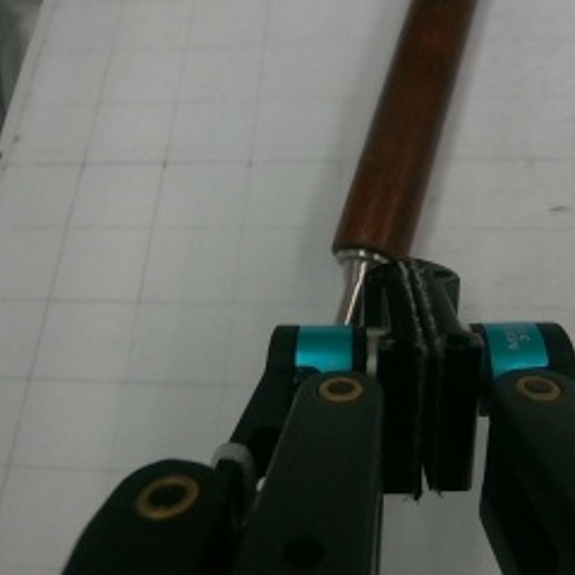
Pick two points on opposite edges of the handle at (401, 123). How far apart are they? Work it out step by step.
Physical size ≈ 1.7 cm
Edges: (375, 117), (439, 134)
Size in pixels = √((439 - 375)² + (134 - 117)²) = 66 px
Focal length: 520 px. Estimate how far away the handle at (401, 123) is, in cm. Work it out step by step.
Distance = focal length · physical size / size in pixels = 520 · 1.7 / 66 = 13.4 cm
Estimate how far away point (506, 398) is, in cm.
6.6
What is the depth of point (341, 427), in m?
0.061
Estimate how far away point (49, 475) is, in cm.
11.5
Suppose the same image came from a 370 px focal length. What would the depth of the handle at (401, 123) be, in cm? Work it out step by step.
Distance = focal length · physical size / size in pixels = 370 · 1.7 / 66 = 9.5 cm
